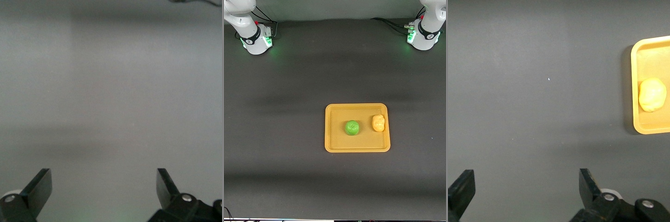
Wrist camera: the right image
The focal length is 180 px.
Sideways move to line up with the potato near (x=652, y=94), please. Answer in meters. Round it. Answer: Right: 0.31 meters.
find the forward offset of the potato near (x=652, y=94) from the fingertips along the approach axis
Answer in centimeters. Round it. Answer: 31 centimeters.
